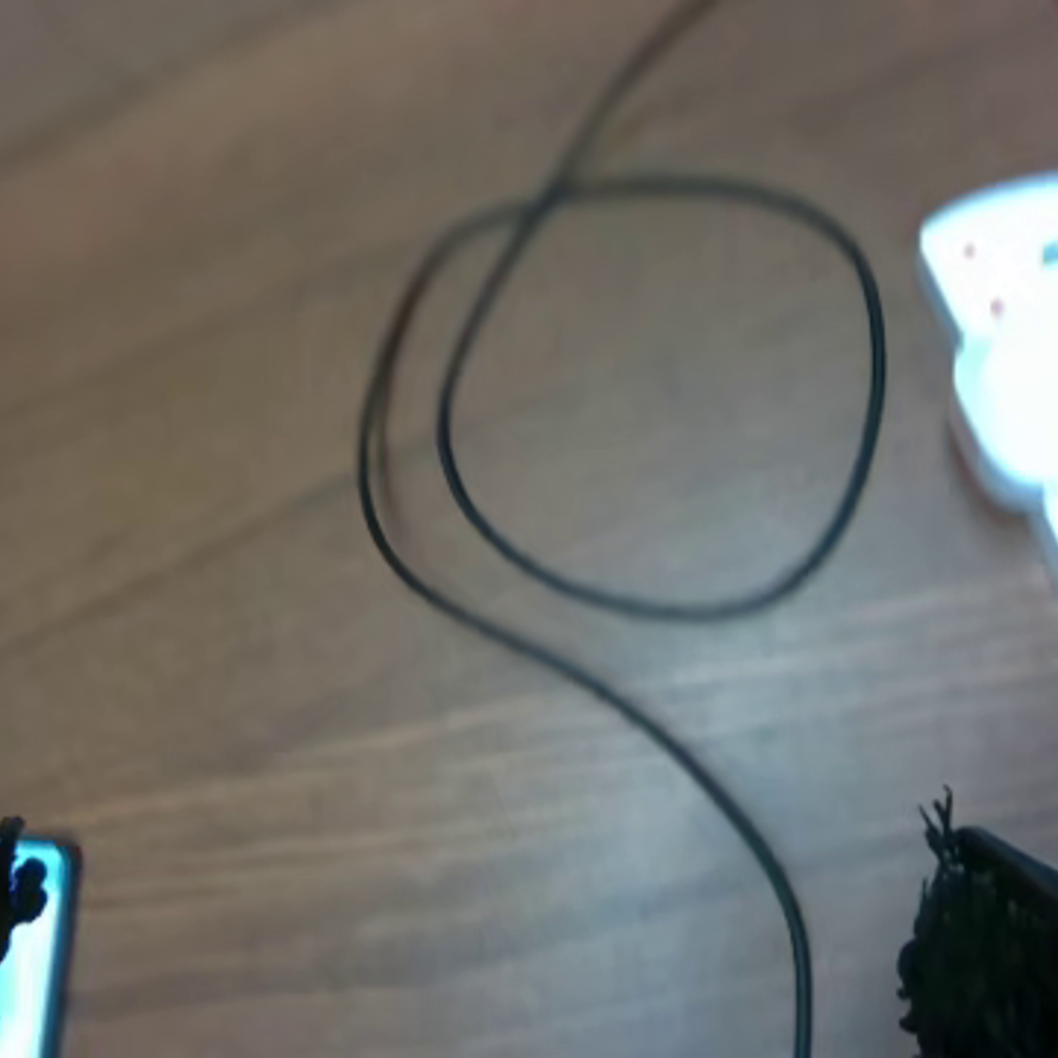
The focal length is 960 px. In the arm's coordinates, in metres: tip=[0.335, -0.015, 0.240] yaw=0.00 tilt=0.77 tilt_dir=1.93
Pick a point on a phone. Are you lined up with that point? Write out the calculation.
Phone: at (30, 974)
Going straight down, the gripper lands at: (712, 823)
Offset right in the picture ≈ -0.277 m
Offset up in the picture ≈ -0.065 m
Picture right, in the arm's axes = (cos(yaw), sin(yaw)) = (cos(0.00), sin(0.00)) = (1.000, 0.000)
Picture up, in the arm's axes = (-sin(yaw), cos(yaw)) = (0.000, 1.000)
Move = offset right * picture right + offset up * picture up = -0.277 * (1.000, 0.000) + (-0.065) * (0.000, 1.000) = (-0.277, -0.065) m
Target = tip + move = (0.335, -0.015) + (-0.277, -0.065) = (0.058, -0.080) m
Distance to move = sqrt((-0.277)^2 + (-0.065)^2) = 0.285 m
Lined up (within 0.02 m)? 0.285 >= 0.02, so no
